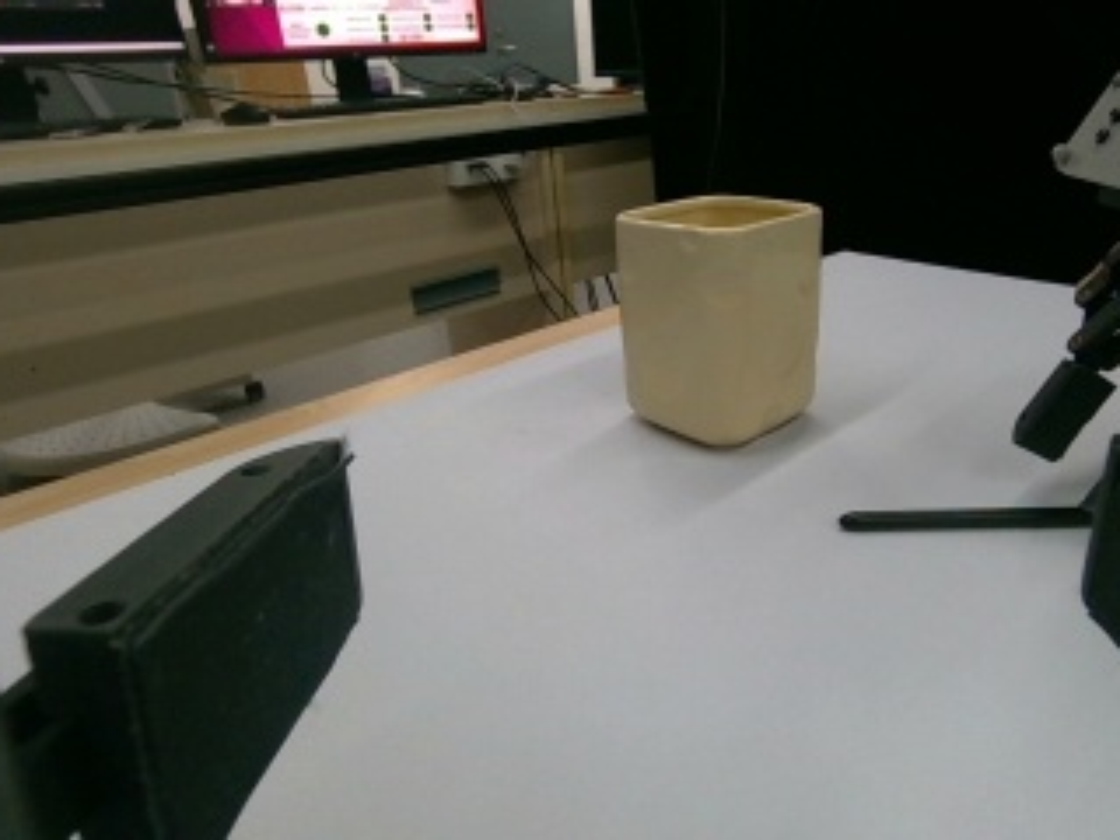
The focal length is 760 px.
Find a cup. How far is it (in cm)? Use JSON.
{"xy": [715, 253], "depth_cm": 33.0}
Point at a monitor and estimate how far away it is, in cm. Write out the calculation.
Position in the image: (404, 36)
Endpoints: (204, 50), (484, 50)
Size in the image = 484 − 204 = 280 px
Real size ≈ 60.7 cm
Distance from the camera = focal length × real size / size in the image = 760 × 60.7 / 280 = 164.8 cm
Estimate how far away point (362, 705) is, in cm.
23.6
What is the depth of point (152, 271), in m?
1.266
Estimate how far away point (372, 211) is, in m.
1.474
